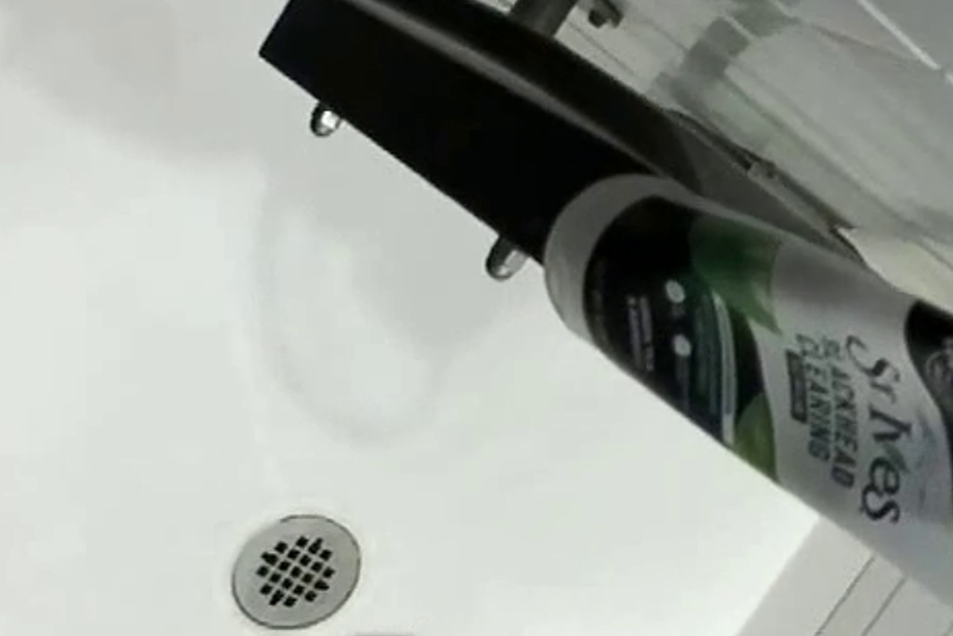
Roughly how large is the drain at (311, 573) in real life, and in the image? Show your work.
Real span ≈ 11.7 cm
Edges: (231, 573), (359, 573)
Span in the image = 359 − 231 = 128 px
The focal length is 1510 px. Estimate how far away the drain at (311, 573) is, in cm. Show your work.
Distance = focal length × real span ÷ span in the image = 1510 × 11.7 ÷ 128 = 138.0 cm
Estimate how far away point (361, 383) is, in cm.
130.2
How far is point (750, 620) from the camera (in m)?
1.640
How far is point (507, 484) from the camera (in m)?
1.427
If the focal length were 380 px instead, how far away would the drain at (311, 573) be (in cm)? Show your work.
Distance = focal length × real span ÷ span in the image = 380 × 11.7 ÷ 128 = 34.7 cm
